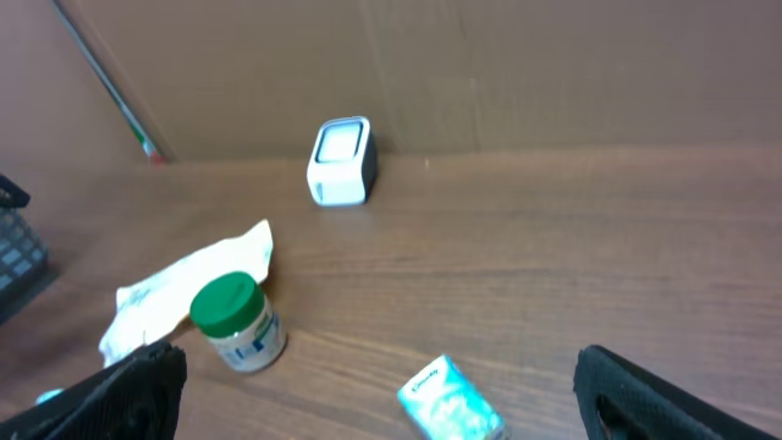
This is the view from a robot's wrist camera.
To crop this photo so the green-lidded jar is cut out but the teal packet at (x=449, y=410) stays in, which side should be trimmed: left or right?
Left
From the camera's view, which of left or right makes the statement 'the green-lidded jar lies to the ___ of the teal packet at (x=449, y=410)' true?
Left
A curtain is raised over the photo from its bottom edge. Which of the green-lidded jar or the teal packet at (x=449, y=410) gets covered first?
The teal packet
If the photo is trimmed a little at a time from the bottom, which of the teal packet at (x=449, y=410) or the green-lidded jar gets cut off first?
The teal packet
